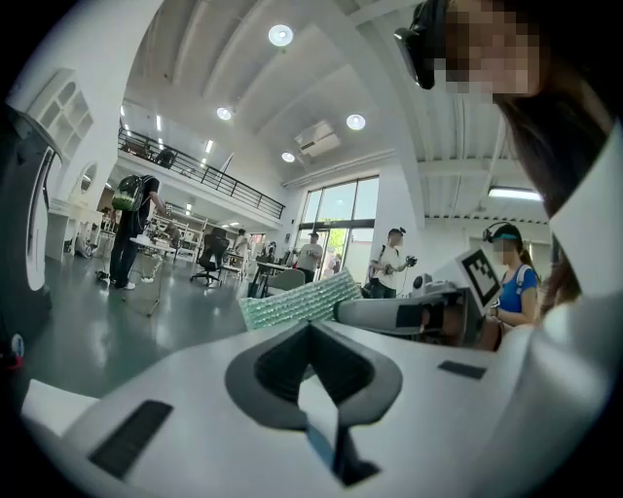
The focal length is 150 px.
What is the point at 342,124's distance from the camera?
367.5 centimetres

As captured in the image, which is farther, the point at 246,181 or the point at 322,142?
the point at 246,181

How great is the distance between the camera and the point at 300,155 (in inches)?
210.97

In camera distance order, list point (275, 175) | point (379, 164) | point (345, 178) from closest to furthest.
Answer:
point (379, 164), point (345, 178), point (275, 175)

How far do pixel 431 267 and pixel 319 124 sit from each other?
4865 millimetres

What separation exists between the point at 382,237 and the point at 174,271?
16.212ft

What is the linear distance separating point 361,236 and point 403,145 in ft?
10.60

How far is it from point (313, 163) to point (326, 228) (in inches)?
111.92

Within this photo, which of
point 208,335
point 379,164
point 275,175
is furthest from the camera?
point 275,175

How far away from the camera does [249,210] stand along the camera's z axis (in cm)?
559.0

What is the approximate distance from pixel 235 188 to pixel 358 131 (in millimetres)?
4832

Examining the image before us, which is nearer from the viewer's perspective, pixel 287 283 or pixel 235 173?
pixel 287 283

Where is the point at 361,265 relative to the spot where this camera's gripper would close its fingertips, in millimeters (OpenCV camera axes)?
(1535, 455, 4038)

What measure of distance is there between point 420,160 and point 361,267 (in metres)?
3.12

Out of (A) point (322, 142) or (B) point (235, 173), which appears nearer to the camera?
(A) point (322, 142)

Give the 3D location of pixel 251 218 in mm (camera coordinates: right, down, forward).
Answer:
(-2358, -1213, 5741)

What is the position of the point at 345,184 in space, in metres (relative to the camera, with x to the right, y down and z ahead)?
(1.360, -2.405, 5.202)

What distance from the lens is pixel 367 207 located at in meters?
4.40

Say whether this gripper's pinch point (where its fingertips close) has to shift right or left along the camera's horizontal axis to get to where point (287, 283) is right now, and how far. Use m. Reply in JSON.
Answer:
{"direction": "left", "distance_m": 0.248}

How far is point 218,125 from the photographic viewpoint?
13.568 feet

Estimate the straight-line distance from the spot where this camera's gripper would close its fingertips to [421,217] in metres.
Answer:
3.46

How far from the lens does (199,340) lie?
0.93 meters

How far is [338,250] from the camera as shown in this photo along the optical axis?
4.77 m

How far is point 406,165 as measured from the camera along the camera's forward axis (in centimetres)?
152.6

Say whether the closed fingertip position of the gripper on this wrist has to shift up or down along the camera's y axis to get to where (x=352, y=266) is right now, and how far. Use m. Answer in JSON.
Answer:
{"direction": "down", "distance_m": 0.501}

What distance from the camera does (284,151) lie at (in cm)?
546.1

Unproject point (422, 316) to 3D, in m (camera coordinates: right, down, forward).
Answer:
(0.103, 0.062, 0.106)
